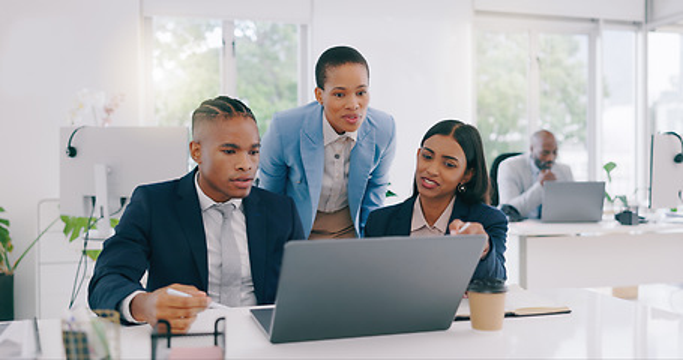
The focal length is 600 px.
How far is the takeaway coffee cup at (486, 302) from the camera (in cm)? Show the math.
Endpoints: (487, 279), (487, 331)
True size ≈ 9.8 cm
Size in pixels = 331 − 279 = 52 px
Distance from the camera = focal length × true size ÷ size in pixels = 600 × 9.8 ÷ 52 = 113.1 cm
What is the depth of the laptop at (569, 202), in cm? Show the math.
Endpoints: (541, 202), (604, 202)
True size ≈ 34.4 cm
Size in pixels = 604 − 541 = 63 px
Distance from the camera = focal length × true size ÷ size in pixels = 600 × 34.4 ÷ 63 = 327.6 cm
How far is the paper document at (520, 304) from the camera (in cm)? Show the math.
Endpoints: (454, 317), (571, 310)
True size ≈ 26.0 cm
Size in pixels = √((571 − 454)² + (317 − 310)²) = 117 px
Distance from the camera = focal length × true size ÷ size in pixels = 600 × 26.0 ÷ 117 = 133.3 cm
